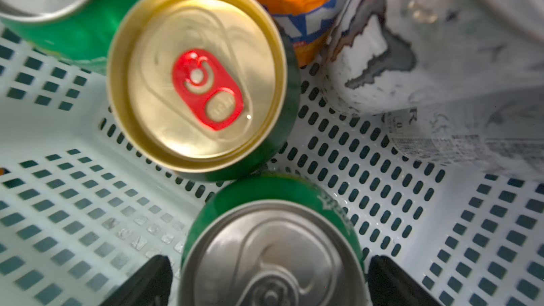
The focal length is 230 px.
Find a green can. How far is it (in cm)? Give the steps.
Position in the image: (273, 276)
Edges: (182, 260), (361, 260)
Size in the image = 361 − 182 = 179 px
Actual size ≈ 5.4 cm
Depth = focal length × actual size / size in the image = 230 × 5.4 / 179 = 6.9 cm
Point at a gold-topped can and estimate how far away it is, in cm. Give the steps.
Position in the image: (203, 71)
Edges: (136, 147), (269, 14)
Size in the image = √((269 − 136)² + (147 − 14)²) = 188 px
Actual size ≈ 5.3 cm
Depth = focal length × actual size / size in the image = 230 × 5.3 / 188 = 6.5 cm
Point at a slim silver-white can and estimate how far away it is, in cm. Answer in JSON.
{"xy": [459, 22], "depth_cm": 4.8}
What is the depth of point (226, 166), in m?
0.07
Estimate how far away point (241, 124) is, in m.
0.07
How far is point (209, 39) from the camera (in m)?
0.07
